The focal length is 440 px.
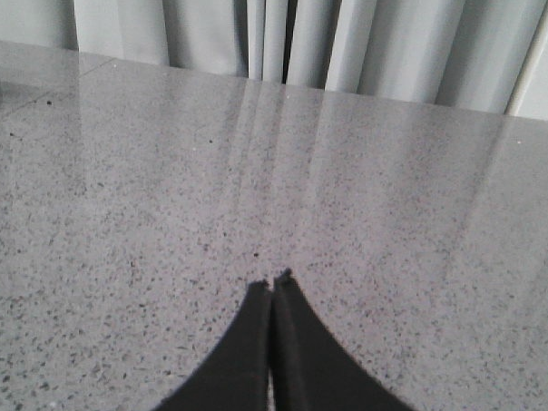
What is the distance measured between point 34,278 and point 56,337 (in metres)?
0.044

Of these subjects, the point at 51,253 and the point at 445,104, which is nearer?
the point at 51,253

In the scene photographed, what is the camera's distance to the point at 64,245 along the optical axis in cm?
24.5

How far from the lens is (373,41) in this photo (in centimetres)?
64.1

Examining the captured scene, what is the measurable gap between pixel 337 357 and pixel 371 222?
23.9 centimetres

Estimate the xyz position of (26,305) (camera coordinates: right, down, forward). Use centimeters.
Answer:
(-11.2, 4.5, 20.5)

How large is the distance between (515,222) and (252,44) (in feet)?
1.432

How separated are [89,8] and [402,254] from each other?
1.831ft

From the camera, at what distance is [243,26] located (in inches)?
25.16

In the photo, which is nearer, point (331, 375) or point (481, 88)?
point (331, 375)

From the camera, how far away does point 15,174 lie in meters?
0.301

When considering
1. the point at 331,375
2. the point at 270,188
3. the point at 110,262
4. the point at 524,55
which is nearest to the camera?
the point at 331,375

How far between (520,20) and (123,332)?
0.623m

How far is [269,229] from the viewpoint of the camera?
286 mm

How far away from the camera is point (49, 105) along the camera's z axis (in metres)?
0.427

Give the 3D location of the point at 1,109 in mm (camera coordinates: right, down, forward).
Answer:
(-245, -86, 400)

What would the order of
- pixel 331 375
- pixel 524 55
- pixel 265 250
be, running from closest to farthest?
pixel 331 375
pixel 265 250
pixel 524 55

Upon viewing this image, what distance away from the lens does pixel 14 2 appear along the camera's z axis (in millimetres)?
606

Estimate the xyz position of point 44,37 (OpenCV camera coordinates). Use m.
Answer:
(-0.327, -0.240, 0.634)

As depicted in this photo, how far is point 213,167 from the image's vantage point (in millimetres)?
354

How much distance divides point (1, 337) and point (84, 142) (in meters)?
0.208

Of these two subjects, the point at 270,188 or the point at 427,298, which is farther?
the point at 270,188

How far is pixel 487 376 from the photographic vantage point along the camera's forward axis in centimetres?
20.3
